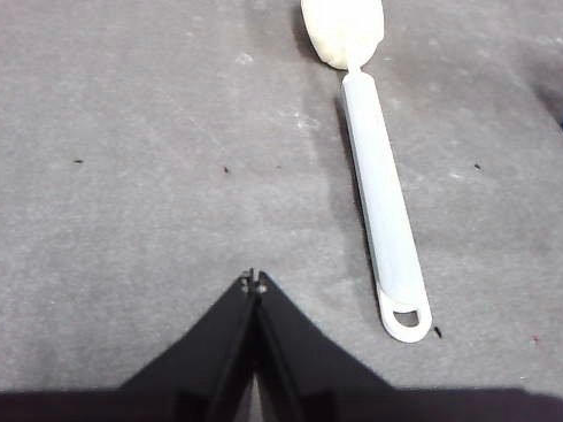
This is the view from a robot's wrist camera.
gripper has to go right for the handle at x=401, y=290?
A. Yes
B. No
A. Yes
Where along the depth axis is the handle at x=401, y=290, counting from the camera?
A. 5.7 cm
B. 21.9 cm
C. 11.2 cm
B. 21.9 cm
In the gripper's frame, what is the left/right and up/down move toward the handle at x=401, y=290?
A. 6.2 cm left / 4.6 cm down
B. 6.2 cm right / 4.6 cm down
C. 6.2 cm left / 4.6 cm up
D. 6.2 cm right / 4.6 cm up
B. 6.2 cm right / 4.6 cm down
